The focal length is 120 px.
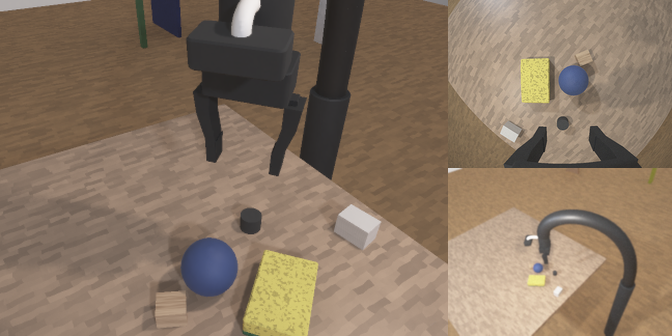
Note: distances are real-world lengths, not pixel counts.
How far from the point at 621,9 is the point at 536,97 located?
0.355m

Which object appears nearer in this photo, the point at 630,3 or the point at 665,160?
the point at 630,3

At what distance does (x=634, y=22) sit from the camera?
10.66 inches

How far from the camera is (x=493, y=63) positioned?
0.919 ft

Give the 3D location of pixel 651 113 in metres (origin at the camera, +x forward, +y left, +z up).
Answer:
(0.297, -0.313, -0.102)

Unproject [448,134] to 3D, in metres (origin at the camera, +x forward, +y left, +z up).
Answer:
(1.076, 1.752, -0.802)

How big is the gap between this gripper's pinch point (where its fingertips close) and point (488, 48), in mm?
302

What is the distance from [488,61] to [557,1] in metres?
0.257

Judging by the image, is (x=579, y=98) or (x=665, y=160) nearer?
(x=579, y=98)

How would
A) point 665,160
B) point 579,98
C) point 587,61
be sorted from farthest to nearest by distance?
point 665,160 > point 579,98 > point 587,61

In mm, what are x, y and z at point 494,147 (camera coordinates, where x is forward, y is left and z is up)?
(1079, 789, -763)

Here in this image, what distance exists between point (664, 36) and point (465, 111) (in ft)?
5.834

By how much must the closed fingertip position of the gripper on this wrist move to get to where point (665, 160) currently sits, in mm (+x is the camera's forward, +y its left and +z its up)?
(1003, -1954, -1355)

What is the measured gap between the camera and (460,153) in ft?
3.623

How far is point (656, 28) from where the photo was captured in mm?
271

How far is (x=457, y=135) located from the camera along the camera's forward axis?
1072 millimetres

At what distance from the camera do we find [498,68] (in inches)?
11.08

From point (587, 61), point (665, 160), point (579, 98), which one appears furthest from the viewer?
point (665, 160)

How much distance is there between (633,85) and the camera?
288mm

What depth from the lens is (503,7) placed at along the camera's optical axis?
0.265 meters

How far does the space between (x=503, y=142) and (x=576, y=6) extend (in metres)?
1.360

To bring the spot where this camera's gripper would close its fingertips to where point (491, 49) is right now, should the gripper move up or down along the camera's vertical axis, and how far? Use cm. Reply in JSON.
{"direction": "up", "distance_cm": 16.9}

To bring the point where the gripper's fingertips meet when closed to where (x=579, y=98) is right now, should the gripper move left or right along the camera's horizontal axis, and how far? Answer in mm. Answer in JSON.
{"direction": "right", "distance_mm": 38}

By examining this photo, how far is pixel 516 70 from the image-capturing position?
282mm

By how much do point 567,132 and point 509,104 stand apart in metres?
0.176

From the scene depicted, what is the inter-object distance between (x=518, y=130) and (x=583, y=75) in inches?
8.69
